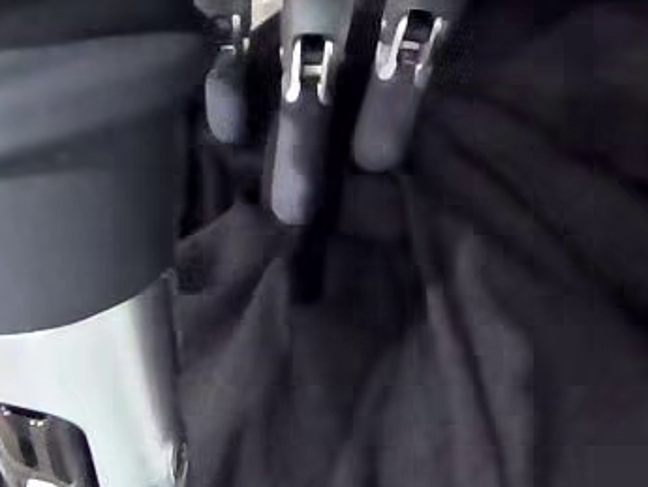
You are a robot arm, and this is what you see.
measured depth of the black garment at <534, 346>: 5.0 inches
measured depth of the spot at <601, 224>: 5.3 inches
measured depth of the spot at <260, 316>: 5.4 inches
measured depth of the spot at <158, 288>: 2.4 inches
measured depth of the spot at <594, 234>: 5.3 inches
measured depth of the spot at <592, 275>: 5.2 inches
depth at the spot at <601, 220>: 5.3 inches
